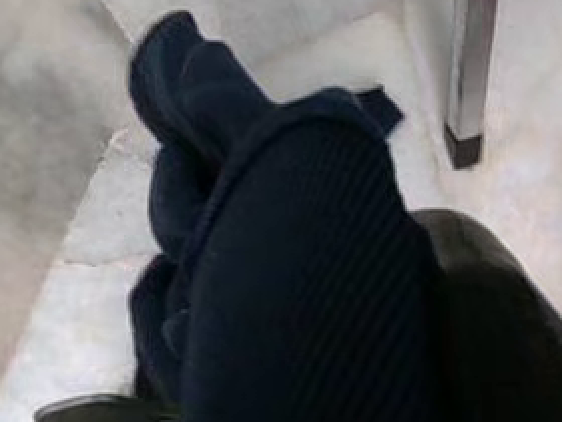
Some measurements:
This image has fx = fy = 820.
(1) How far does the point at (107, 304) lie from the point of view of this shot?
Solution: approximately 0.621 m
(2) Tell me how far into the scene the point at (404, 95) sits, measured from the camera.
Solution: approximately 0.641 m
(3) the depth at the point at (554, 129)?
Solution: approximately 0.651 m
